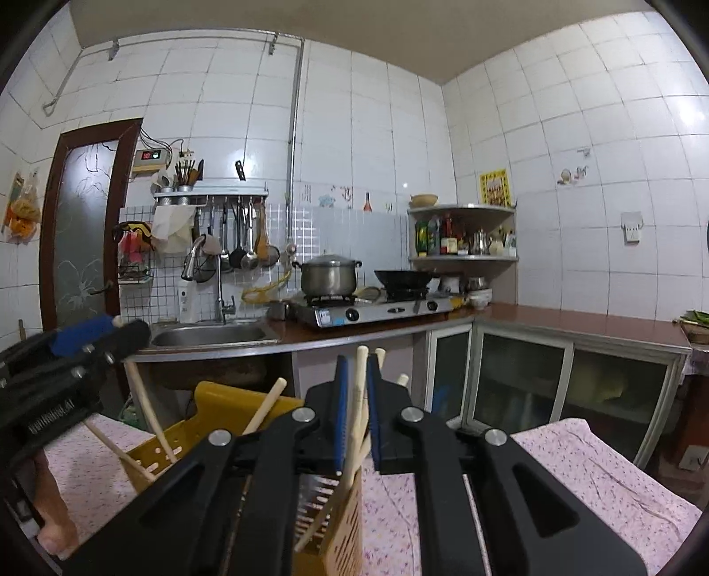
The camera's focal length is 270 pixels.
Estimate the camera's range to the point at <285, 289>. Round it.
140 cm
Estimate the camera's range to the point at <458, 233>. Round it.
168 cm
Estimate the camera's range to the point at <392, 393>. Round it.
9 cm
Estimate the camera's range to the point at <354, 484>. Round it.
13 cm
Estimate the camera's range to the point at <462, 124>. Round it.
182 cm
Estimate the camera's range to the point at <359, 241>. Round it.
162 cm
